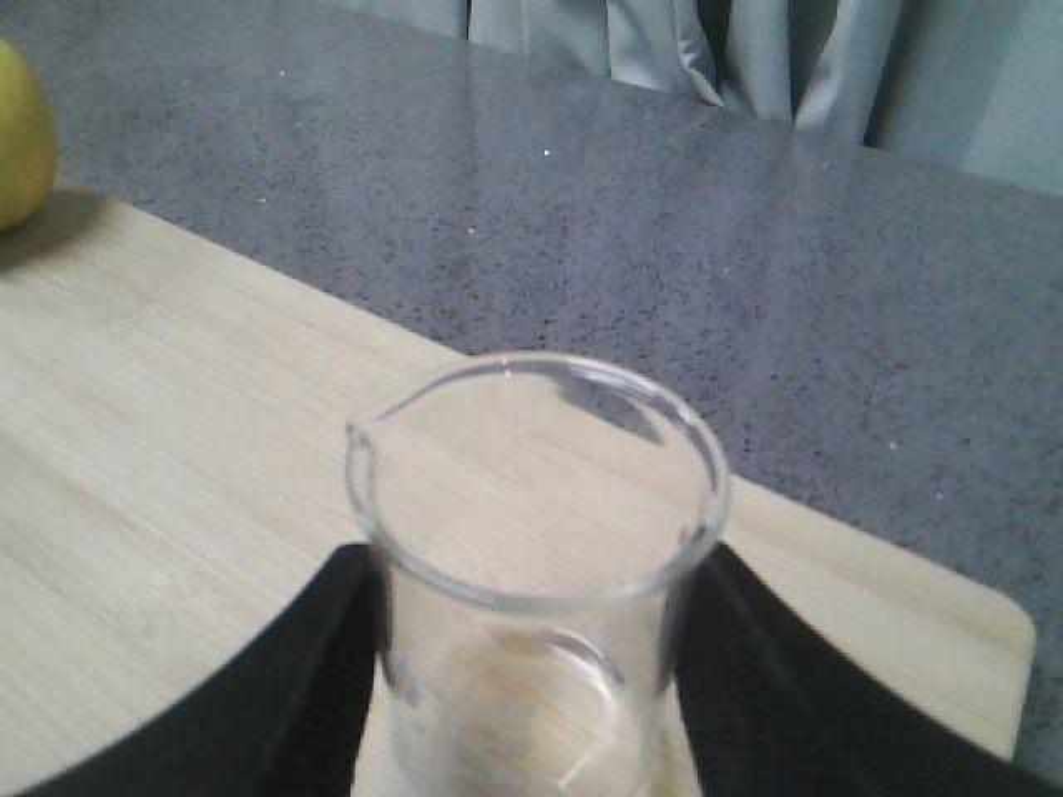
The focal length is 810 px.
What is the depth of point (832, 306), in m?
0.311
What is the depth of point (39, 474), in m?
0.188
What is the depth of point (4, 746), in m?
0.135
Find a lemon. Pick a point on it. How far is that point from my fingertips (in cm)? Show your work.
Where the fingertips would meet: at (542, 601), depth ≈ 11.7 cm
Lemon: at (27, 132), depth ≈ 25.8 cm
Ahead = object depth - fingertip depth = 25.8 - 11.7 = 14.1 cm
Right of the fingertips ≈ -16.1 cm
Down from the fingertips ≈ -11.0 cm
Total distance = sqrt(ahead^2 + right^2 + down^2) = sqrt(14.1^2 + (-16.1)^2 + (-11.0)^2) = 24.1 cm
